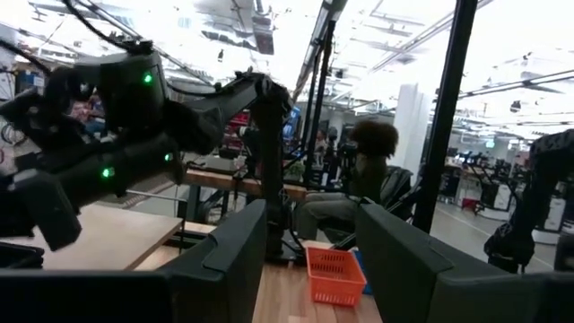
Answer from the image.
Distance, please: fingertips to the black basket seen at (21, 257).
25.4 centimetres

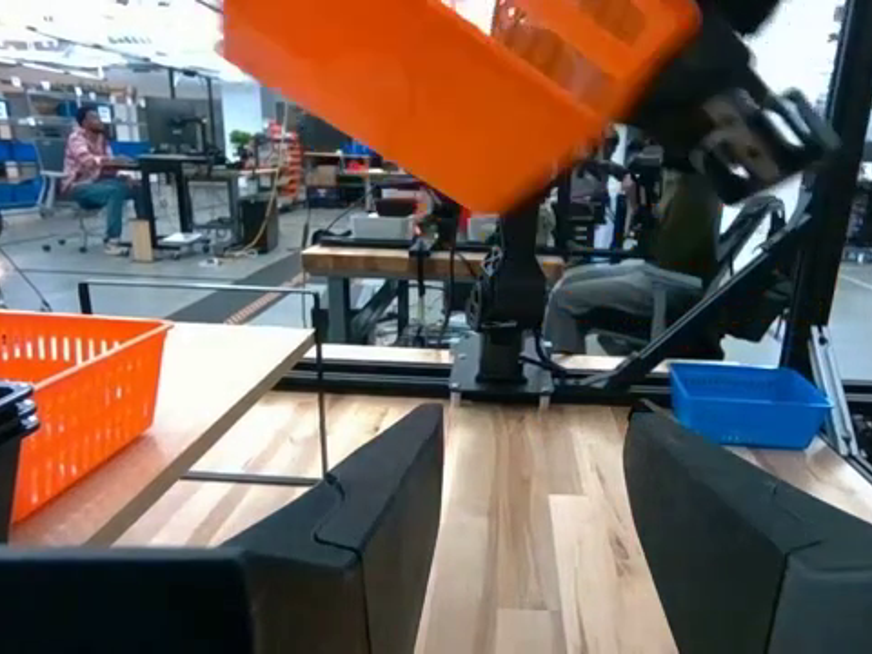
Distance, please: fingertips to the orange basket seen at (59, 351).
33.8 centimetres

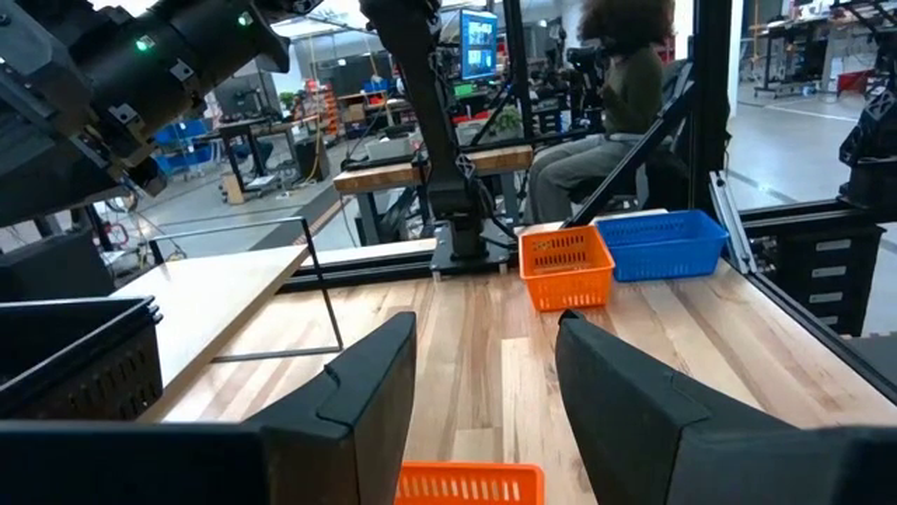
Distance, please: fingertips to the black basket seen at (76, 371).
24.1 centimetres

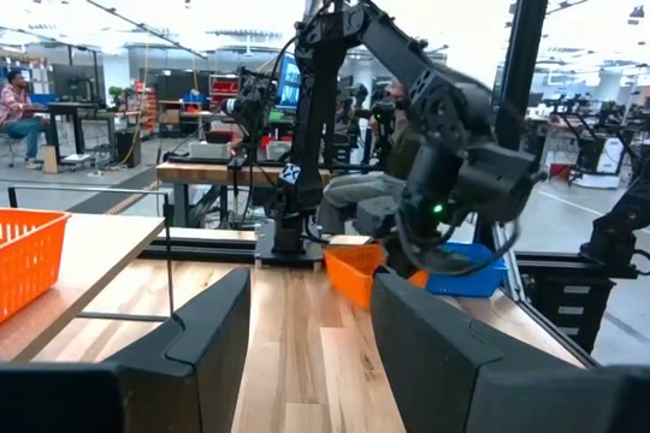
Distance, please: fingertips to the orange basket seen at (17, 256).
23.7 centimetres

